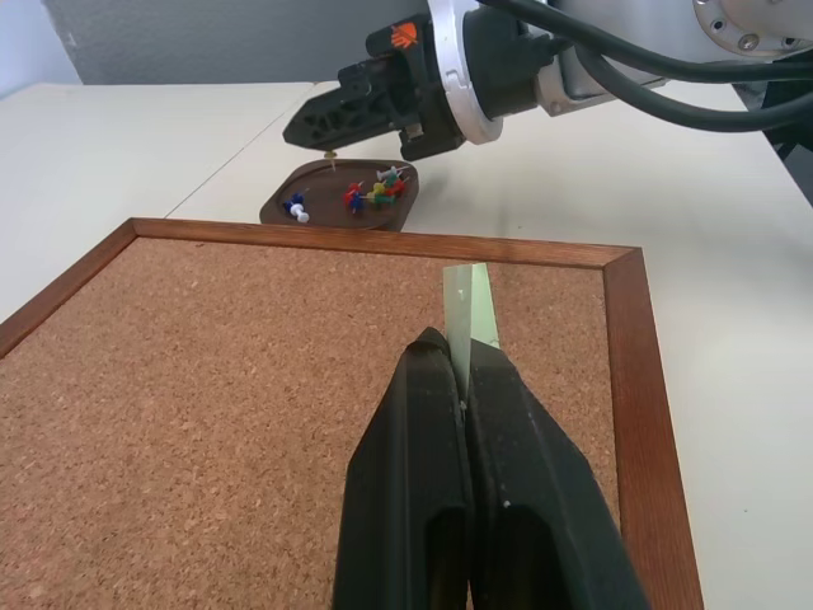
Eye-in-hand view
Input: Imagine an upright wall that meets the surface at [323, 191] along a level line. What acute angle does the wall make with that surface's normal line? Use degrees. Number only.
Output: 1
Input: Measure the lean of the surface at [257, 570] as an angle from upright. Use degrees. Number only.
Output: 88
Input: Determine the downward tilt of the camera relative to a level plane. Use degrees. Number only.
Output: 39
